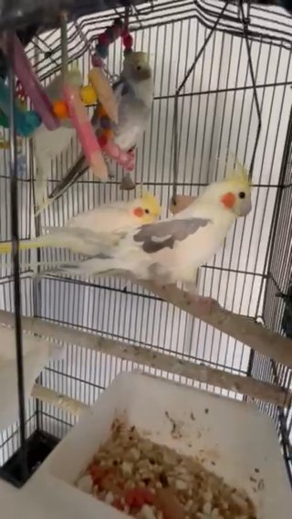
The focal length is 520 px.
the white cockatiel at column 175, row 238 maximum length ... 280mm.
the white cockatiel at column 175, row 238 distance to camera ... 697mm.
